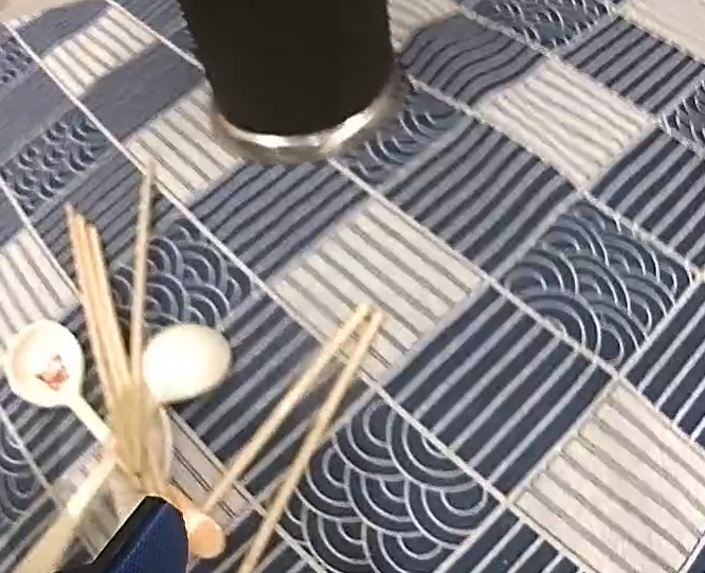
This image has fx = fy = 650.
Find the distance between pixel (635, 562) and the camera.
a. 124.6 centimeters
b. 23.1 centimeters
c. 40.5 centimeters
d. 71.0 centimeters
b
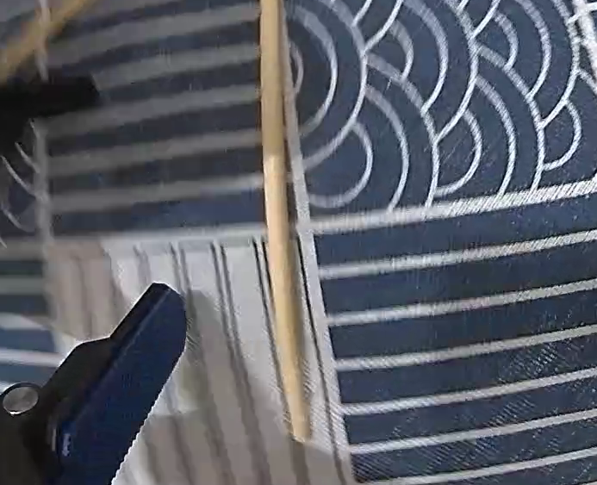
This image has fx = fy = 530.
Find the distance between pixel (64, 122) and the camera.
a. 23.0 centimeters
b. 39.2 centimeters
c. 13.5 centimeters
c
